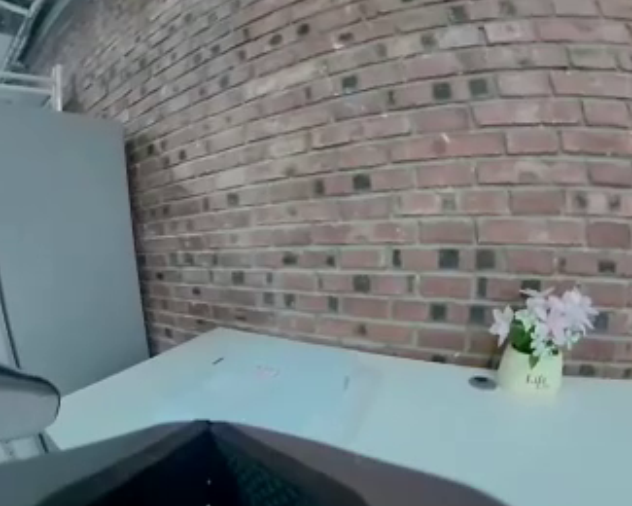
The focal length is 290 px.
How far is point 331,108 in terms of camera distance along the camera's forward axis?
0.695 metres

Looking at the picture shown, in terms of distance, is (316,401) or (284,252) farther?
(284,252)

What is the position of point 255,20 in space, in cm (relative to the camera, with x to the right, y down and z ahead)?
(-12.1, -65.6, 71.9)

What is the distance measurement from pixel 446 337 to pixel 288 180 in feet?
1.711

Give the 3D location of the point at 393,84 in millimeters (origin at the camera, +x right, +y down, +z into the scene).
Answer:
(188, -367, 644)

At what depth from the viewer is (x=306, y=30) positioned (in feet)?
2.239

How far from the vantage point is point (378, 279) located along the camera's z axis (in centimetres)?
70.7

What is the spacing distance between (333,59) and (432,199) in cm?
39.5

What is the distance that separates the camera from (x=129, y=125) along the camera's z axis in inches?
36.85

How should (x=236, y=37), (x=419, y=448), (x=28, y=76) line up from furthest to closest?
(x=28, y=76) → (x=236, y=37) → (x=419, y=448)

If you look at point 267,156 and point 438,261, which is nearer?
point 438,261

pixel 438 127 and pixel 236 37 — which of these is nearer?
pixel 438 127

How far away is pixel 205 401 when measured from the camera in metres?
0.409

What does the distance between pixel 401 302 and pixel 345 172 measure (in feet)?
1.053

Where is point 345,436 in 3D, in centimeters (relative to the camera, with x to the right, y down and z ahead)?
(5.9, 27.6, 41.8)

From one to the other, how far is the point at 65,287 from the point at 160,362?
0.396m

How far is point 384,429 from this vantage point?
17.22 inches

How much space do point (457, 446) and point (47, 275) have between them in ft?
3.295

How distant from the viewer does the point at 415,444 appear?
15.72 inches

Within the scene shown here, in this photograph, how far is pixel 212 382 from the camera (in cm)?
45.3

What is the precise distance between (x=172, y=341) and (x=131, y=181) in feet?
2.124

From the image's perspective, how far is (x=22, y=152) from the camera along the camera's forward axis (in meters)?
0.521

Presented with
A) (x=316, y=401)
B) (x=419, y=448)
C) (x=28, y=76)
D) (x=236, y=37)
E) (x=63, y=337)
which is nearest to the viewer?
(x=419, y=448)
